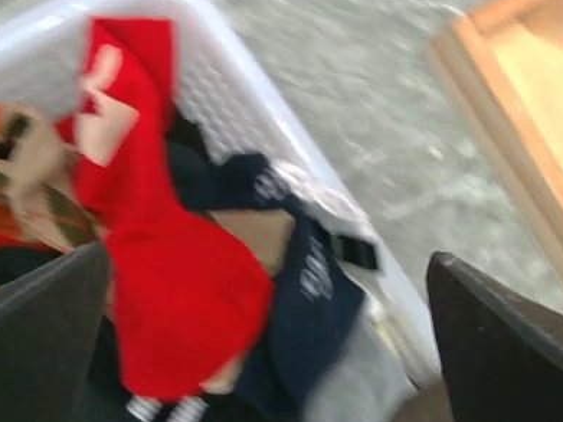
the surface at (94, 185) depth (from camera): 28.2 cm
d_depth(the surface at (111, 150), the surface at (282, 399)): 3.8 cm
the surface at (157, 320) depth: 23.9 cm
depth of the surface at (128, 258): 25.4 cm
